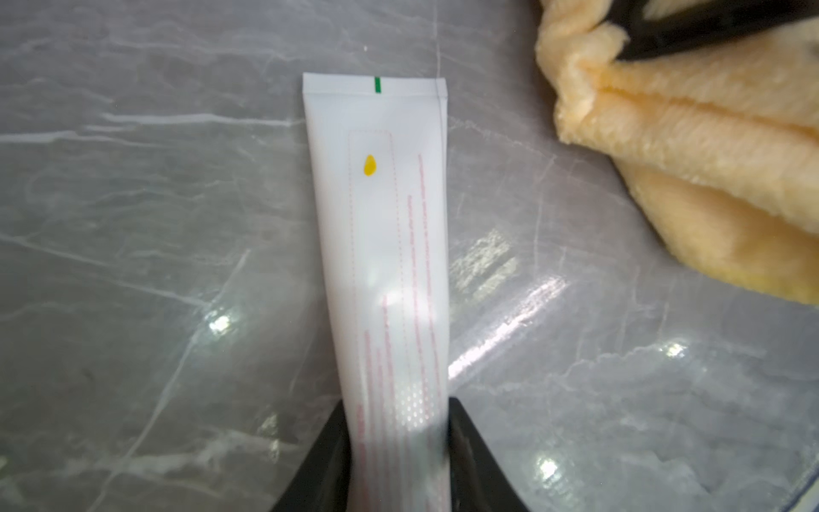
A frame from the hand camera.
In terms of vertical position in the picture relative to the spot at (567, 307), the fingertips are further down.
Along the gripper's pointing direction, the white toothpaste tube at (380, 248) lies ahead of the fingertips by 0.02 m.
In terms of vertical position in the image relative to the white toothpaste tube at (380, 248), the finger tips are further down.
